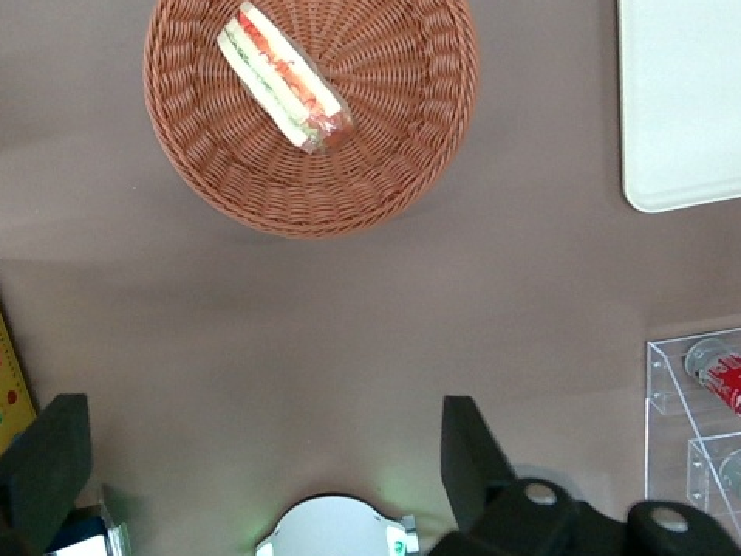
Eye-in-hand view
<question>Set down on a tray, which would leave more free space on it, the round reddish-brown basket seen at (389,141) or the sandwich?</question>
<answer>the sandwich</answer>
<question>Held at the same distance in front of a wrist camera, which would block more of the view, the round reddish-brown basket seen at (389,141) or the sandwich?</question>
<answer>the round reddish-brown basket</answer>
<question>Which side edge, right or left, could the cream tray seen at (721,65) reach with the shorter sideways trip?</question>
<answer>right</answer>
